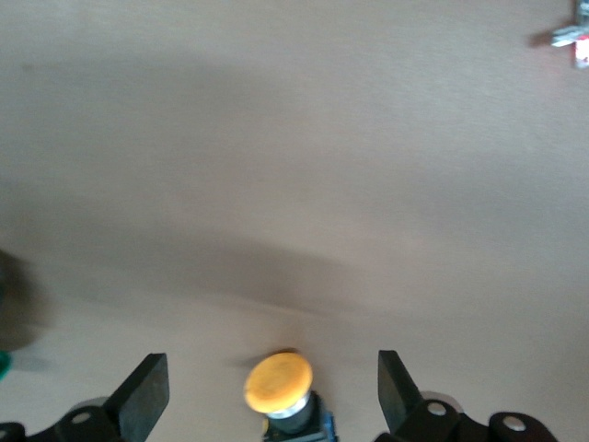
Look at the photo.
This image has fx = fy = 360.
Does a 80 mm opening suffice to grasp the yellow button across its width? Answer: Yes.
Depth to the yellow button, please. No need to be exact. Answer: 200 mm or so.
